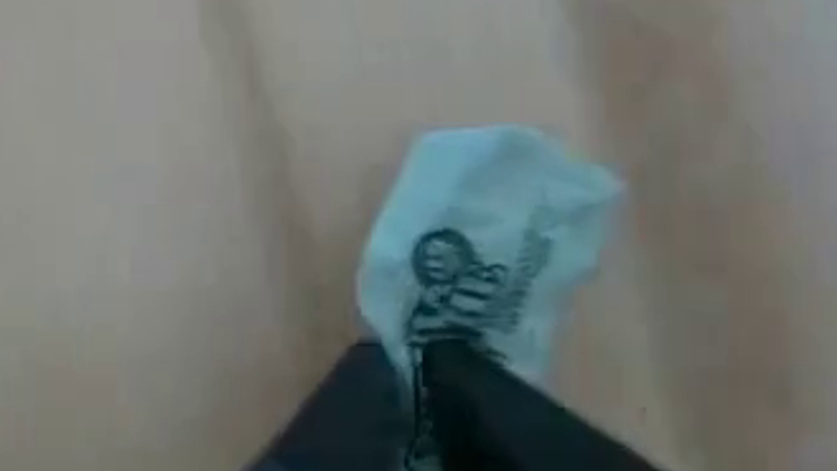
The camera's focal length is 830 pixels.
What's the vertical misalignment between the gripper heading and the pale green Stevia packet at pixel (487,253), seen in the wrist cam? (Unit: inches)
0.7 in up
How far laterally do the gripper fingers have to travel to be aligned with the pale green Stevia packet at pixel (487,253)? (Unit: inches)
0.4 in right
